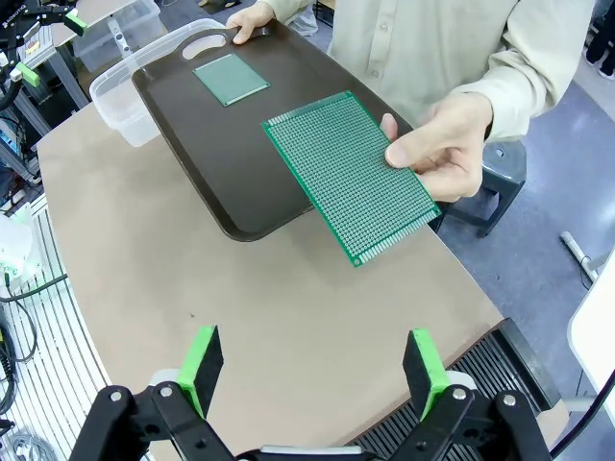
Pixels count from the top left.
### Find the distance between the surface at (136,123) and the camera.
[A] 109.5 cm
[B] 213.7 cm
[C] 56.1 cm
C

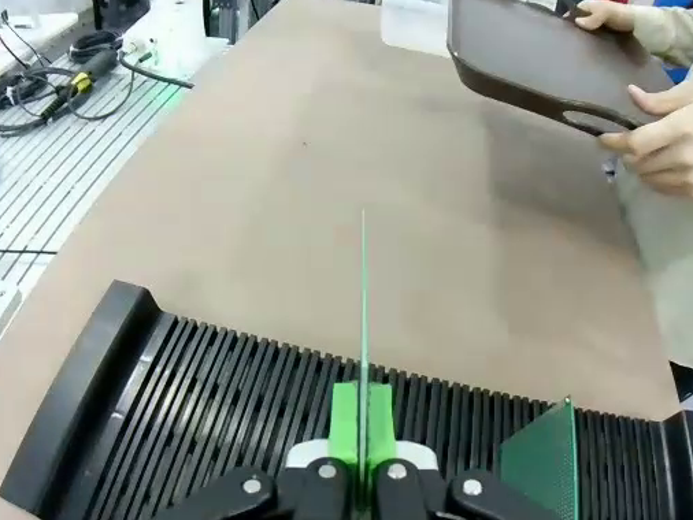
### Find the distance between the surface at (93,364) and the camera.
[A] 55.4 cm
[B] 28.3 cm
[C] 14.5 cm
B

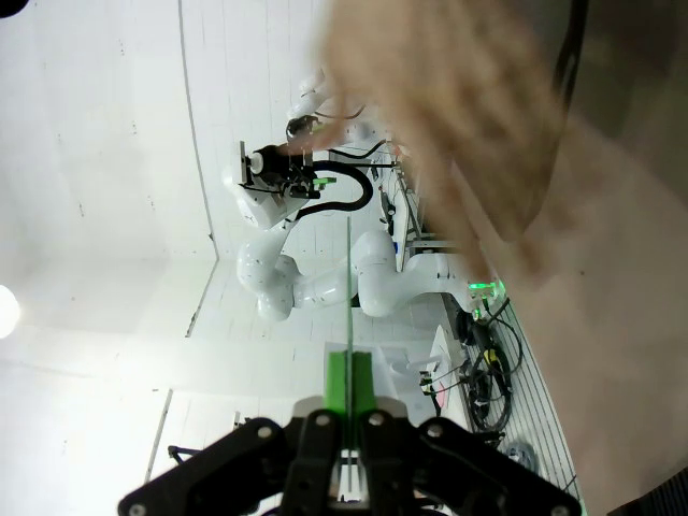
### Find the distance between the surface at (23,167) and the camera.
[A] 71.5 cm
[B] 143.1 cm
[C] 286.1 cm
C

